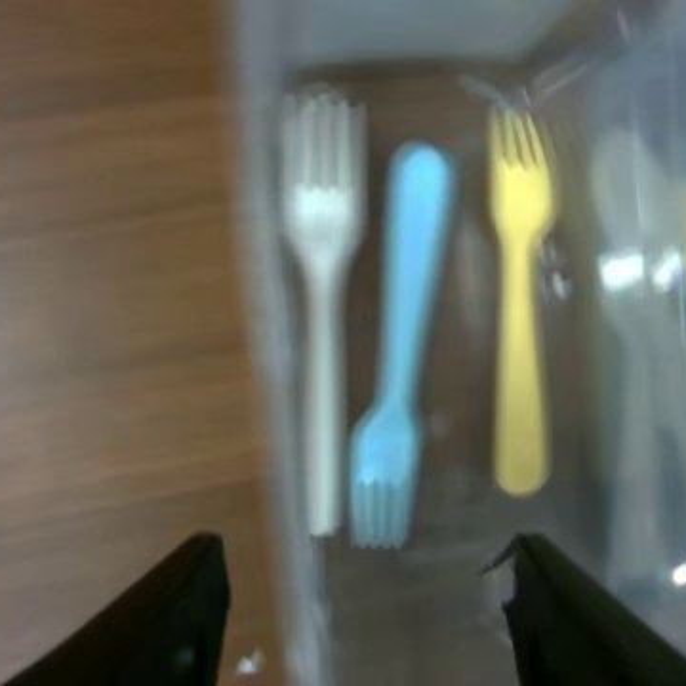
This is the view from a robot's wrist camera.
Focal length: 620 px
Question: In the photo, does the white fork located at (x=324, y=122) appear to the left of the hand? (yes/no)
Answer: Yes.

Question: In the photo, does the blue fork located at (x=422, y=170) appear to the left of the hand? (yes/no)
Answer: No.

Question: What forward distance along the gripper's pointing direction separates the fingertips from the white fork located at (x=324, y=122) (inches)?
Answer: Approximately 7.5 inches.

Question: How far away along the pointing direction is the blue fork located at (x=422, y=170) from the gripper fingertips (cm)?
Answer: Approximately 19.0 centimeters.

